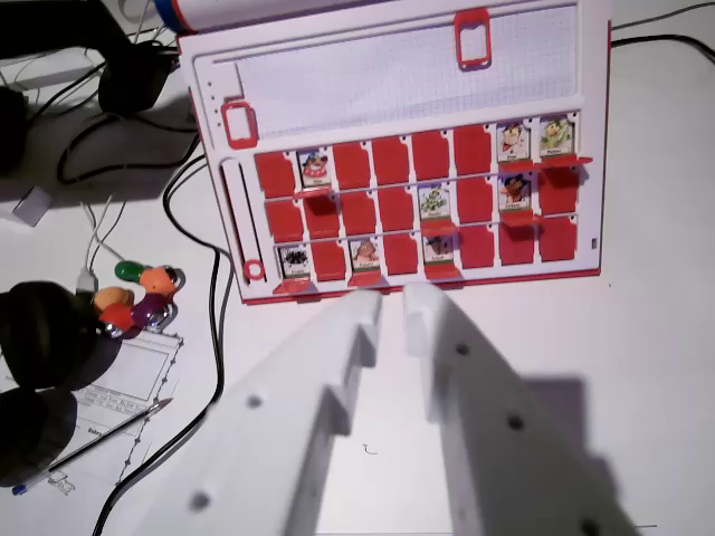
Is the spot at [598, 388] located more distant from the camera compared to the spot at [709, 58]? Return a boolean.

False

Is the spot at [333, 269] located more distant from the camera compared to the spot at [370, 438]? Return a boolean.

True

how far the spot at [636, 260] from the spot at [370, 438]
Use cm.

26.0

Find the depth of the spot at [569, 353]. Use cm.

29.7

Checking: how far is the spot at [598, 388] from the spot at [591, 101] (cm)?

20.9

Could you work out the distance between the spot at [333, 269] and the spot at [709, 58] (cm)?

46.6

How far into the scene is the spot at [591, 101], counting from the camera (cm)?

28.1

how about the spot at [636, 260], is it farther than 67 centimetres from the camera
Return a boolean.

False

